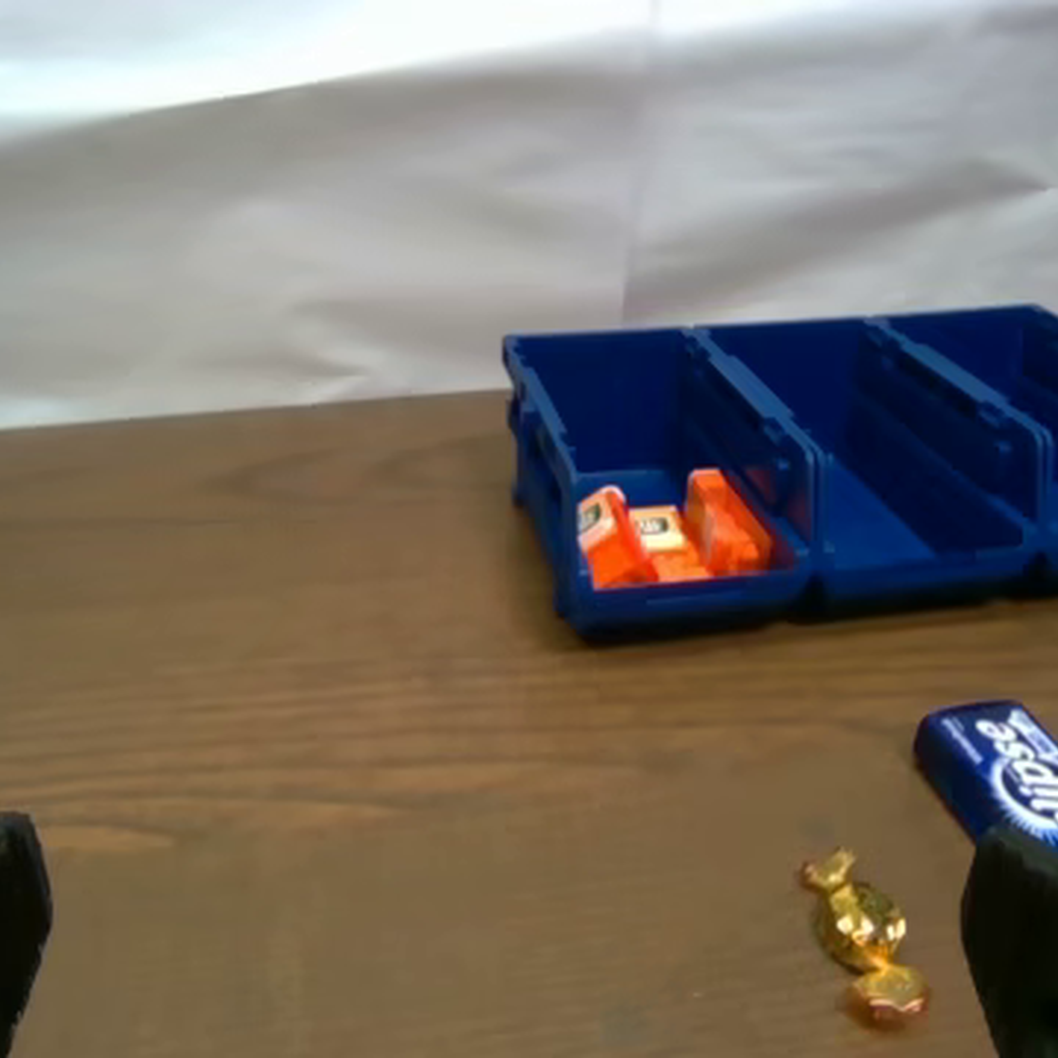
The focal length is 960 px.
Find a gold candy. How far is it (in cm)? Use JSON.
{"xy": [862, 921], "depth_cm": 27.4}
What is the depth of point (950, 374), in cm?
43.2
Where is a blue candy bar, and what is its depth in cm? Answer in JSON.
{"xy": [1006, 777], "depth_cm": 29.9}
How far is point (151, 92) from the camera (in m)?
0.505
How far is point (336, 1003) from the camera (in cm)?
26.4
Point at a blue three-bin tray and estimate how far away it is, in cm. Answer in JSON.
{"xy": [965, 454], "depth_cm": 42.4}
